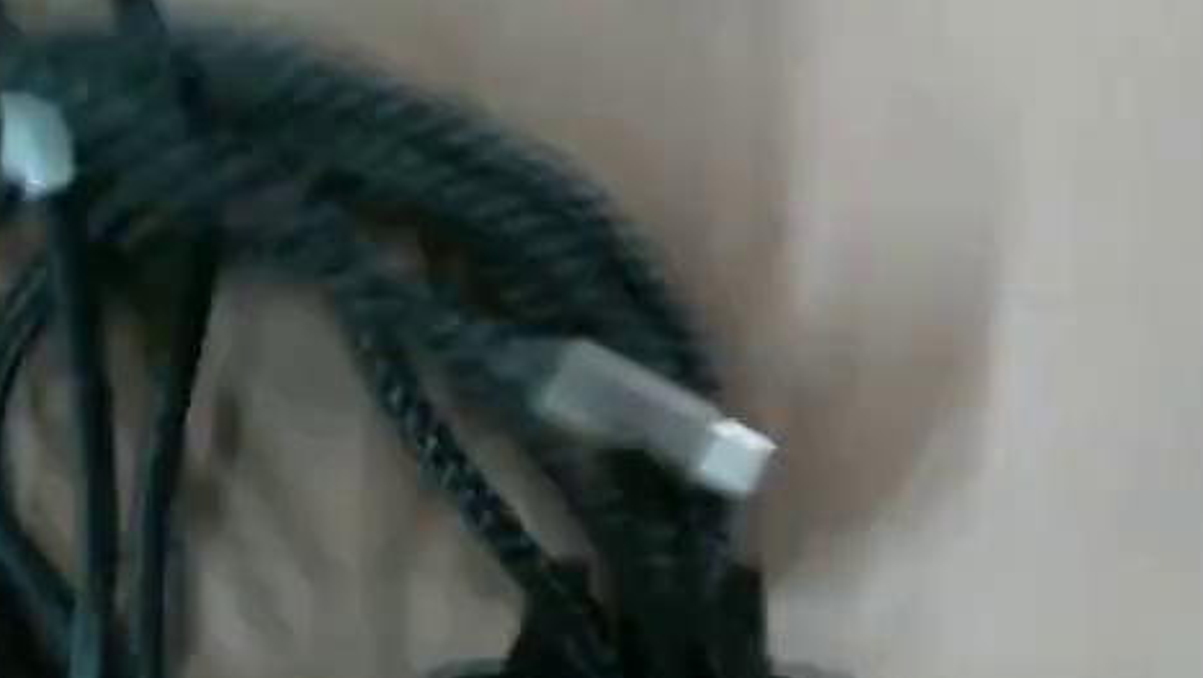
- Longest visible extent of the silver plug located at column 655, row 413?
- About 1.1 inches, I think.
